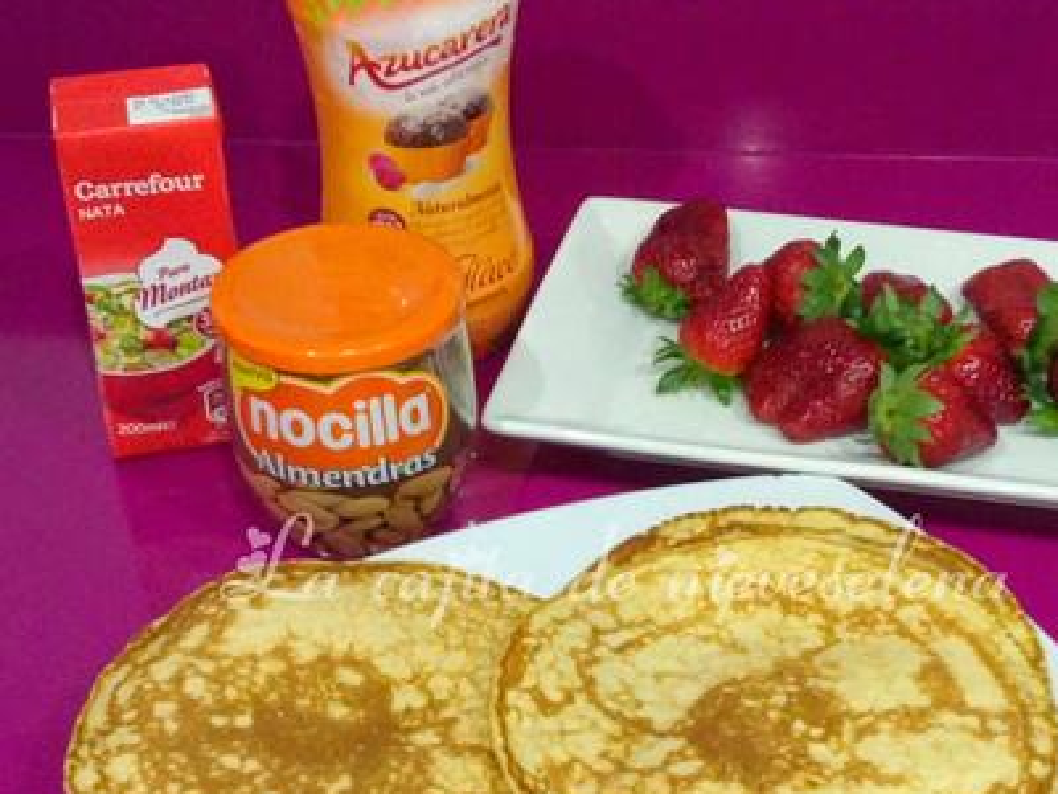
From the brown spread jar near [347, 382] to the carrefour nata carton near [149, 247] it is 82 mm.
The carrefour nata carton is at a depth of 724 mm.
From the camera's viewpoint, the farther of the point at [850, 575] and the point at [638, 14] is the point at [638, 14].
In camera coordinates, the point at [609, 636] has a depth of 668 mm.
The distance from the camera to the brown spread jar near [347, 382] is 687 mm.
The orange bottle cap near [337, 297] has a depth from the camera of 702 mm.
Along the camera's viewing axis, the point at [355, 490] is 715 mm out.
